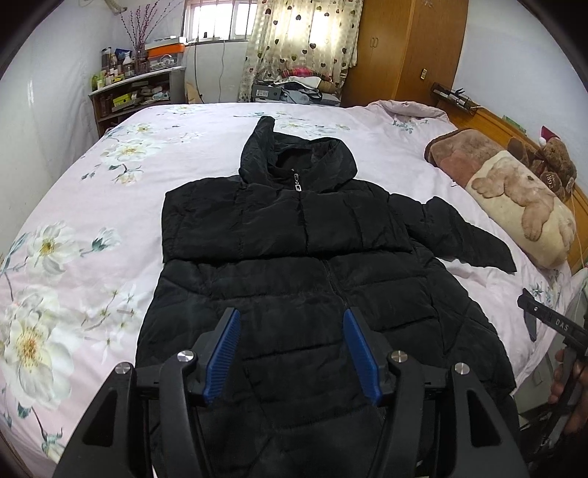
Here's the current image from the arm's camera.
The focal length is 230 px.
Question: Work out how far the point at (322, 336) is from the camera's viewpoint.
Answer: I'd say 235 mm.

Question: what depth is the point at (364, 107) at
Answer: Close to 1168 mm.

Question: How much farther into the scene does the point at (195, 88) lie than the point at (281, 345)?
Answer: by 1188 mm

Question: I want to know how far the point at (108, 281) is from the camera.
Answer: It's 254 mm away.

